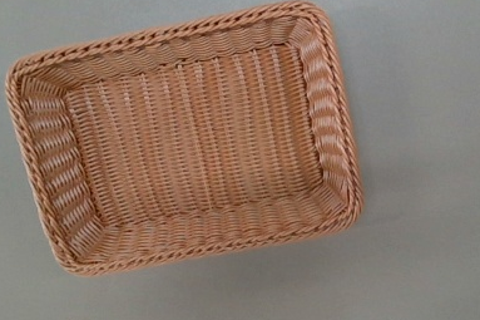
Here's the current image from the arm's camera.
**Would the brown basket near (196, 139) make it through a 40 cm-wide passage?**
yes

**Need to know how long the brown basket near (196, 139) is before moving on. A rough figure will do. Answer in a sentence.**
At full length, the brown basket near (196, 139) measures close to 34 cm.

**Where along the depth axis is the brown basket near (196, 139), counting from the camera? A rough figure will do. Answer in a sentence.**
Relative to the camera, the brown basket near (196, 139) sits at a depth of 57 cm.

